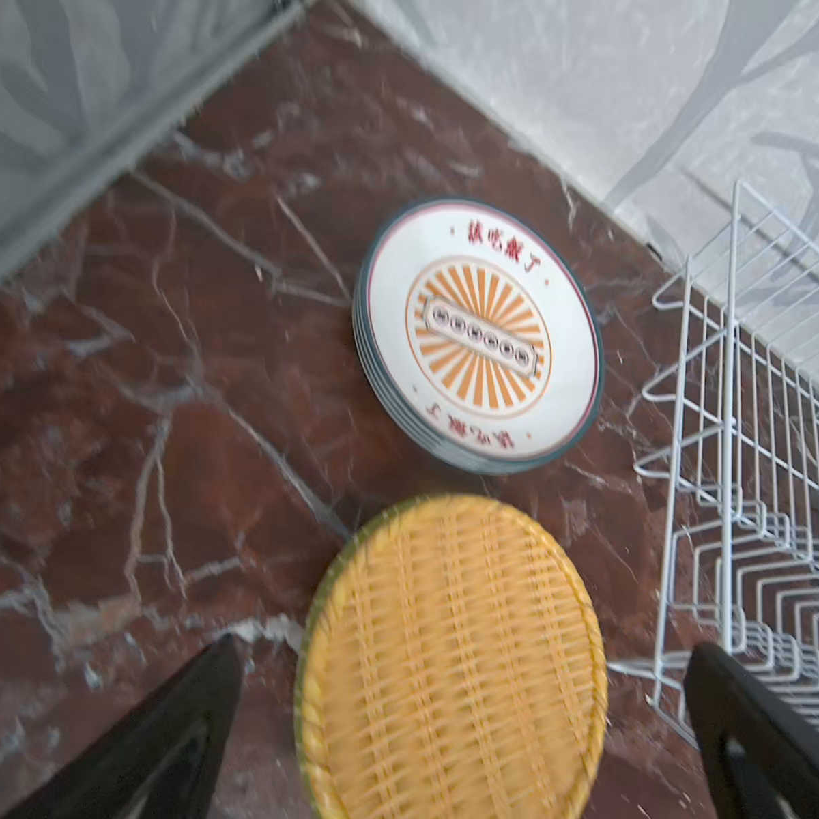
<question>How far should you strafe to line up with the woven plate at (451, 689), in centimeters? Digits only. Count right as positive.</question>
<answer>-0.5</answer>
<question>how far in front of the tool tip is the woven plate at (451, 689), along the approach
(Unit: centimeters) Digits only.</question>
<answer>10.2</answer>
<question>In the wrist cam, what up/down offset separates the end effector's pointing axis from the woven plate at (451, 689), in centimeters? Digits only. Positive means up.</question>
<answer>-16.1</answer>
